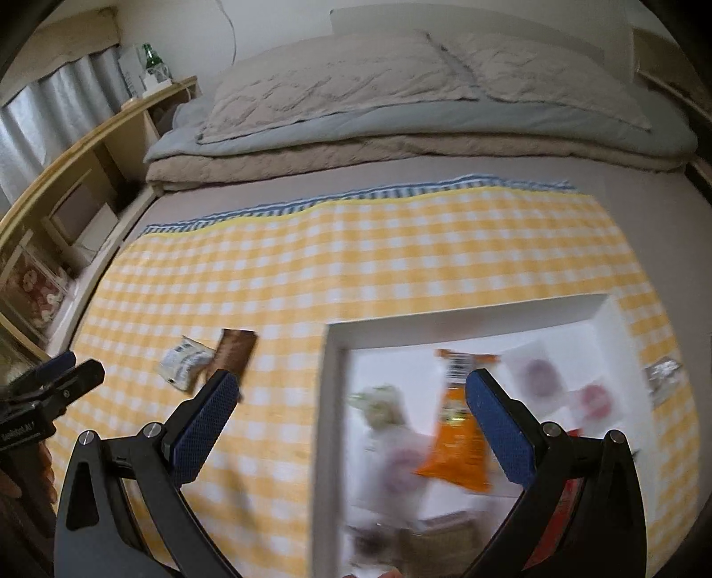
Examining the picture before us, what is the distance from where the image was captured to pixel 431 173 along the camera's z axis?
1.631ft

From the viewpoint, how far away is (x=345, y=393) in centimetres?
24.8

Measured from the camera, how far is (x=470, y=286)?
29.7 centimetres

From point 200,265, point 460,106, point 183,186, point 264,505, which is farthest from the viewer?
point 183,186

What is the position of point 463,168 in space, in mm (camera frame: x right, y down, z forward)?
(238, -263, 496)

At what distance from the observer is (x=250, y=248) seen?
40.7 centimetres

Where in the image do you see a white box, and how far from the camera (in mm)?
(332,400), 231 mm

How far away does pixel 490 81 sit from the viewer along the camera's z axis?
1.516 feet

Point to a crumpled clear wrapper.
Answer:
(665,371)

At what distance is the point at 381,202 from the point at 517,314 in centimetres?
26.9

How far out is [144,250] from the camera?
44.0cm

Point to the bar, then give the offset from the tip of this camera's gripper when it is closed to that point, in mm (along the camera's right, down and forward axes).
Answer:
(235, 354), offset (-136, 35, 165)

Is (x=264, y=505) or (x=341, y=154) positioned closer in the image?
(x=264, y=505)

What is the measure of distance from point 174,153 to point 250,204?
12.80 inches

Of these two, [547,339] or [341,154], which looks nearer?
[547,339]

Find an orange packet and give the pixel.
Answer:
(456,436)

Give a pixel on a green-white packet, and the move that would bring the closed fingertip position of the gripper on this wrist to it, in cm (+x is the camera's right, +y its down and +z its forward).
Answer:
(378, 405), offset (2.4, 6.3, 9.8)

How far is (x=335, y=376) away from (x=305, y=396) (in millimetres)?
41

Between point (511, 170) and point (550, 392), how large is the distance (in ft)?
1.564

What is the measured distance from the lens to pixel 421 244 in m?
0.346

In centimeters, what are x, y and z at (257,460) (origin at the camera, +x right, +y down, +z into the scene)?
(-9.1, 16.4, 22.0)

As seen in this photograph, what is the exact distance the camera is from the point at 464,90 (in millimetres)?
479
